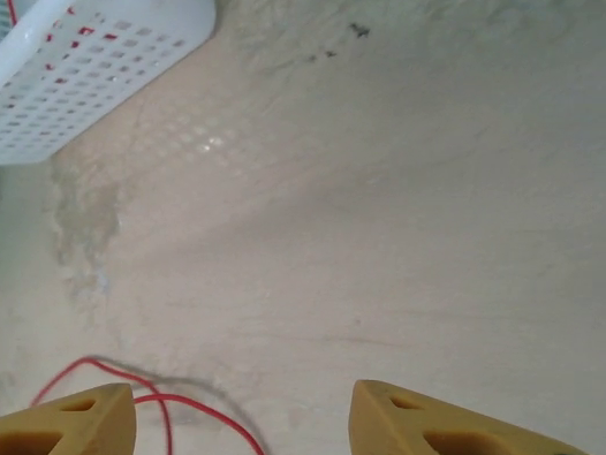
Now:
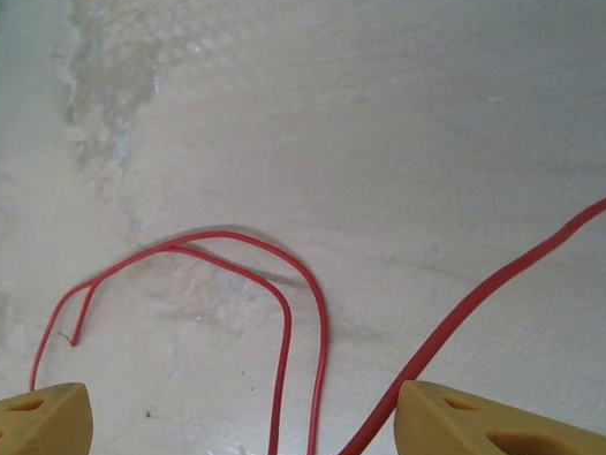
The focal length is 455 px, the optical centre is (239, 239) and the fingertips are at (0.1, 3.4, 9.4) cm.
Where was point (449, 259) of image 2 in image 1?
[371, 328]
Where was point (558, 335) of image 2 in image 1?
[474, 385]
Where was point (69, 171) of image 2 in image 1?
[66, 305]
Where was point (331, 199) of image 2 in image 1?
[267, 292]
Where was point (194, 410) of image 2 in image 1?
out of view
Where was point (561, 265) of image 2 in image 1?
[462, 316]
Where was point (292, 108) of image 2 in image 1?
[223, 219]
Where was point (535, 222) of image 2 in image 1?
[430, 282]
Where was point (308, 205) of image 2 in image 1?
[250, 301]
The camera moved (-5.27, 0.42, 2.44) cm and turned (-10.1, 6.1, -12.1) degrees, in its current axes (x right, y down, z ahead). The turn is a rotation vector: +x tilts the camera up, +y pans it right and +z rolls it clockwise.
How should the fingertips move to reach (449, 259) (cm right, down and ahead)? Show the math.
Match in image 1: (371, 328)
Lens distortion: small
Without the rotation = (371, 328) rotated by (10.1, -6.1, 12.1) degrees = (306, 266)
Disparity in x = 306 − 449 = -143 px
Pixels from centre = 306 − 239 = 67 px
Depth = (focal length × move right − pixels from centre × move ahead) ÷ disparity = (455 × (-5.27) − 67 × 2.44) ÷ (-143) = (-2397.85 − 163.48) ÷ (-143) = -2561.33 ÷ (-143) = 17.9 cm
Right of the camera = (x − centre x) × depth ÷ focal length = (449 − 239) × 17.9 ÷ 455 = 8.3 cm
Down from the camera = (y − centre y) × depth ÷ focal length = (259 − 239) × 17.9 ÷ 455 = 0.8 cm
Offset = (right, down, depth) − fingertips = (8.3, 0.8, 17.9) − (0.1, 3.4, 9.4) = (8.2, -2.6, 8.5) cm
Between the fingers? no
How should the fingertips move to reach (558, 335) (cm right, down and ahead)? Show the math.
Match in image 1: (474, 385)
Lens distortion: small
Without the rotation = (474, 385) rotated by (10.1, -6.1, 12.1) degrees = (383, 333)
Disparity in x = 383 − 558 = -175 px
Pixels from centre = 383 − 239 = 144 px
Depth = (focal length × move right − pixels from centre × move ahead) ÷ disparity = (455 × (-5.27) − 144 × 2.44) ÷ (-175) = (-2397.85 − 351.36) ÷ (-175) = -2749.21 ÷ (-175) = 15.7 cm
Right of the camera = (x − centre x) × depth ÷ focal length = (558 − 239) × 15.7 ÷ 455 = 11.0 cm
Down from the camera = (y − centre y) × depth ÷ focal length = (335 − 239) × 15.7 ÷ 455 = 3.3 cm
Offset = (right, down, depth) − fingertips = (11.0, 3.3, 15.7) − (0.1, 3.4, 9.4) = (10.9, -0.1, 6.3) cm
Between the fingers? no
